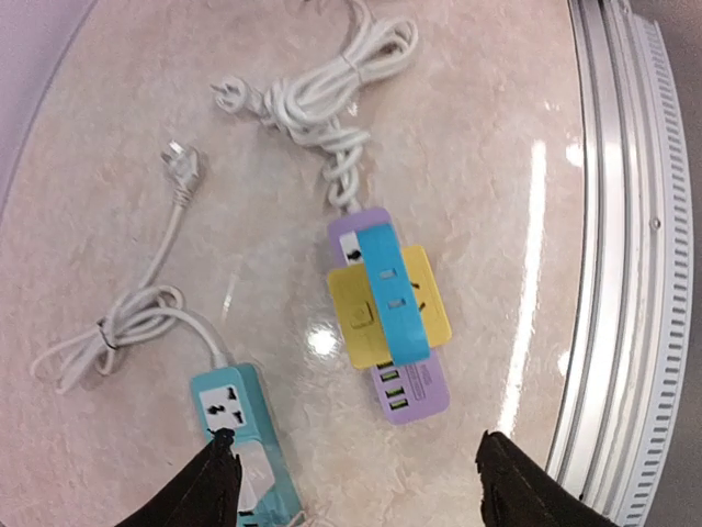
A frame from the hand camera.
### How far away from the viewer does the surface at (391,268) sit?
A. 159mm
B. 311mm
A

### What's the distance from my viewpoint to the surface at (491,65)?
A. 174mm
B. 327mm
B

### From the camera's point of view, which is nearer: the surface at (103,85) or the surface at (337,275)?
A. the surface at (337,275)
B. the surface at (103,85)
A

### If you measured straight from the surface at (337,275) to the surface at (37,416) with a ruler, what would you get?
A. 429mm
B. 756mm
A

